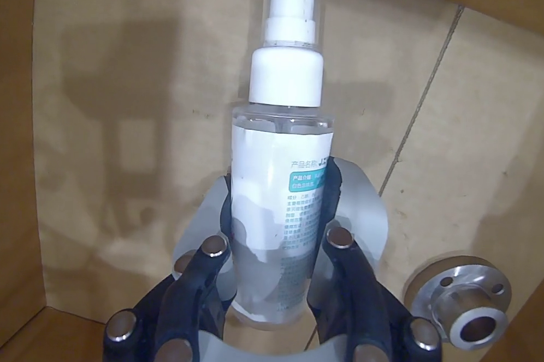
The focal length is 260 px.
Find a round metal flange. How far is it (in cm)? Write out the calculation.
Location: (463, 305)
Edge pixels: (424, 265), (503, 333)
Span in pixels = √((503 - 424)² + (333 - 265)²) = 104 px
Physical span ≈ 5.2 cm
Distance = focal length · physical span / span in pixels = 260 · 5.2 / 104 = 13.0 cm
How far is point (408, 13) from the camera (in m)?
0.100
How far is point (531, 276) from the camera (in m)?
0.136
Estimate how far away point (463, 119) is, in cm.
11.1
